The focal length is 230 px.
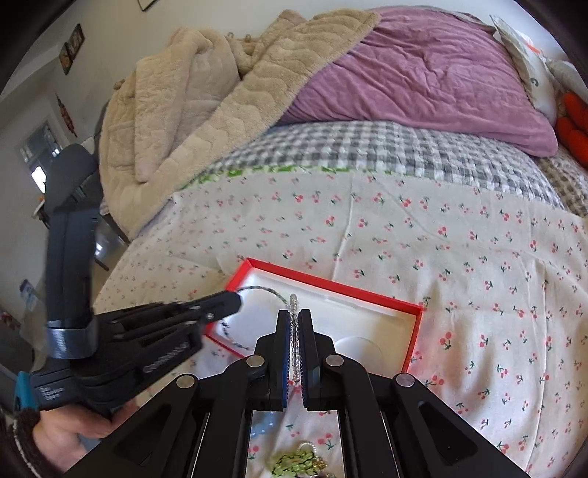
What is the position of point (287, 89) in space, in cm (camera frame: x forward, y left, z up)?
(42.9, 1.6, 40.1)

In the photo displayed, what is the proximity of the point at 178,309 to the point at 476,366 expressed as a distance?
0.269 meters

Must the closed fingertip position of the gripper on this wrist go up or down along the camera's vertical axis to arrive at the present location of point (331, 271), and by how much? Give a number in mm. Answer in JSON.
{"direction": "up", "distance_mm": 22}

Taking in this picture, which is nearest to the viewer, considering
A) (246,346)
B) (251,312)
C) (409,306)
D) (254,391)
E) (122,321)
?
(254,391)

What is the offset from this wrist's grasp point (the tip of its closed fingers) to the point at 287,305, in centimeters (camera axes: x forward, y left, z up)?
(8.0, 0.8, -0.8)

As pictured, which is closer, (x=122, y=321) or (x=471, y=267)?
(x=122, y=321)

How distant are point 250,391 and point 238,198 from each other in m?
0.354

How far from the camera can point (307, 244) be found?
28.4 centimetres

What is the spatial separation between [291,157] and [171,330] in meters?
0.340

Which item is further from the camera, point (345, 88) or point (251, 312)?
point (345, 88)

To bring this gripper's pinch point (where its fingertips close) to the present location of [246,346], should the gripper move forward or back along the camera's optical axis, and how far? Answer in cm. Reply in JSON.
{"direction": "forward", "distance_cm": 6.2}

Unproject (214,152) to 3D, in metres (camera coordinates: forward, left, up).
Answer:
(0.467, 0.187, 0.249)

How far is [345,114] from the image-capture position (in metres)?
0.435

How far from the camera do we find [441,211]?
0.830 ft

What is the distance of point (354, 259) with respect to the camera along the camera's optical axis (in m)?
0.253

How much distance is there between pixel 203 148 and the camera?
48.3 cm

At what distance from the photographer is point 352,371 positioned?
6.6cm

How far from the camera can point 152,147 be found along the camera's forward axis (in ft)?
1.692

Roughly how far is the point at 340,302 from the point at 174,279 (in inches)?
10.15

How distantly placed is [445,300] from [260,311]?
18.9 centimetres

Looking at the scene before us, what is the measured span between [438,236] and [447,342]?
138 millimetres

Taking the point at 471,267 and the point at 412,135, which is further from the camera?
the point at 412,135

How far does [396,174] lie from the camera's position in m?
0.283

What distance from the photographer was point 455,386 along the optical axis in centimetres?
14.0

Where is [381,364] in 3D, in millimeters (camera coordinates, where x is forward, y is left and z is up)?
(155, -68, -84)

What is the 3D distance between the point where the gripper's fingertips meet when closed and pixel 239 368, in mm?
65

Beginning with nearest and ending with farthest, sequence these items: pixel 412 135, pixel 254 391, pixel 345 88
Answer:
pixel 254 391 → pixel 412 135 → pixel 345 88
